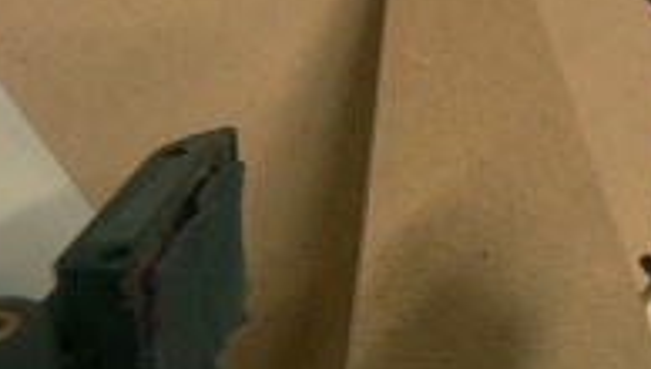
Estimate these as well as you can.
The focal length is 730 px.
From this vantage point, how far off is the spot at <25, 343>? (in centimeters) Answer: 6.7
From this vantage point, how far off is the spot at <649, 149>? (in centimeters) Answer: 20.1
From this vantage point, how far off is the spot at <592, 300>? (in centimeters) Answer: 12.3
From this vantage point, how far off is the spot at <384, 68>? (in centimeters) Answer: 15.1
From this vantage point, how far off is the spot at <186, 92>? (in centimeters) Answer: 16.0
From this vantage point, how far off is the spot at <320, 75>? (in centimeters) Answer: 17.4
